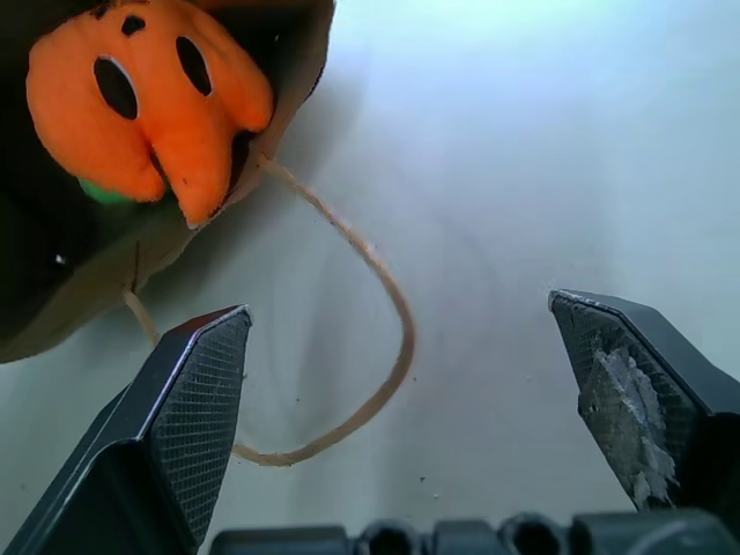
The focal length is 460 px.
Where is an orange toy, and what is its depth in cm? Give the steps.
Position in the image: (150, 98)
Edge pixels: (41, 37), (232, 147)
Apparent size = √((232 - 41)² + (147 - 37)²) = 220 px
Real size ≈ 7.0 cm
Depth = focal length · real size / apparent size = 460 · 7.0 / 220 = 14.6 cm
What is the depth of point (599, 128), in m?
0.147
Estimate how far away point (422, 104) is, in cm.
18.6
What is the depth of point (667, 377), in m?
0.065
